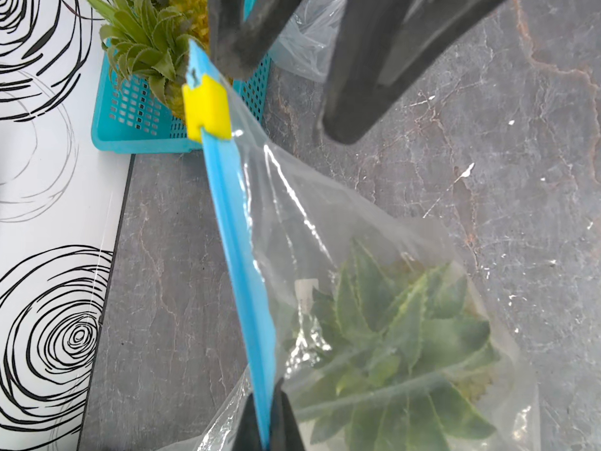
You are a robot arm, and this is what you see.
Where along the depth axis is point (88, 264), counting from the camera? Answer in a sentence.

Looking through the camera, point (88, 264) is about 54.4 cm away.

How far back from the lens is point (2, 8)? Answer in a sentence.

Point (2, 8) is at a depth of 39.1 cm.

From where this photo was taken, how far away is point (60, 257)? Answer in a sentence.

The distance between the lens and point (60, 257) is 50.0 cm.

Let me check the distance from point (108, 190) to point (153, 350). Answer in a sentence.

The direct distance between point (108, 190) and point (153, 350) works out to 28.1 cm.

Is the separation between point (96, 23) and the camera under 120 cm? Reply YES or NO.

YES

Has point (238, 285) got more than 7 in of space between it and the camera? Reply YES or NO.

NO

